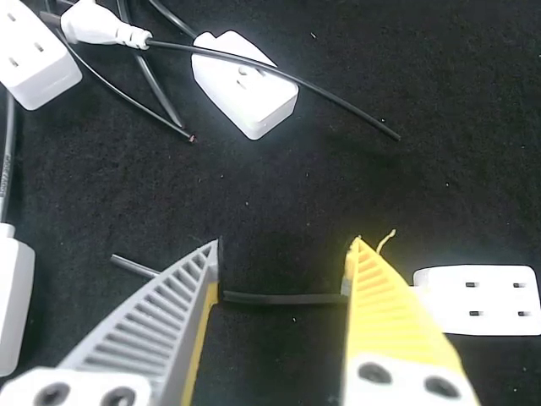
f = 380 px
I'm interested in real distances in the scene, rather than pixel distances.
* **spatial distance the spot at pixel 251,139 to the spot at pixel 284,161:** 2.0 centimetres
* **the spot at pixel 161,72 to the spot at pixel 308,281 dist:** 12.5 centimetres
* **the spot at pixel 318,157 range from camera:** 19.1 centimetres
* **the spot at pixel 284,161 distance from viewpoint:** 18.8 centimetres
* **the spot at pixel 318,157 / the spot at pixel 84,183 distance:** 10.9 centimetres
* **the spot at pixel 297,301 compared to the spot at pixel 161,72, nearer:** The spot at pixel 297,301
